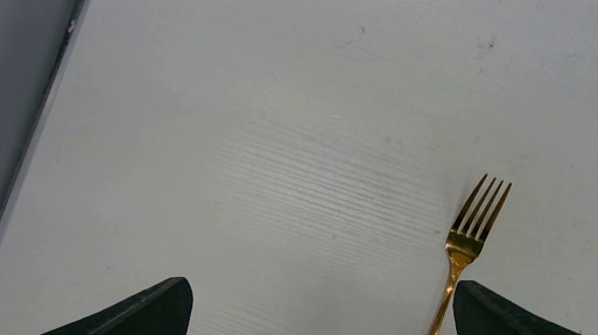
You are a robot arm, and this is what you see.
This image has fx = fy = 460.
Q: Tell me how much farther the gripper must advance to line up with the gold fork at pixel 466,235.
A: around 0.128m
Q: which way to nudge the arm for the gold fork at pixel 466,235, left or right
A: right
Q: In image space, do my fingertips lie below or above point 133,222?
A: below
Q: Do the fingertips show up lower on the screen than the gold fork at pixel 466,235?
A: yes
